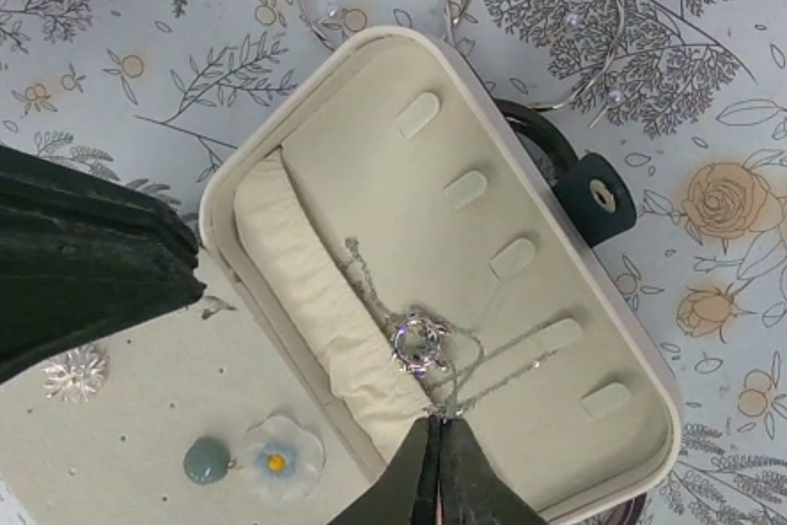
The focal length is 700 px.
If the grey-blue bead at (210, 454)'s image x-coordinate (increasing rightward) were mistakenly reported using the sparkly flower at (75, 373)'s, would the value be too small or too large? Too small.
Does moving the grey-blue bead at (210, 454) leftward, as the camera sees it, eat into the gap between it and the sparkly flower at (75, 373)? Yes.
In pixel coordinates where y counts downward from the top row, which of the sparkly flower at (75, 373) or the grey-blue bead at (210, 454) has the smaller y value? The sparkly flower.
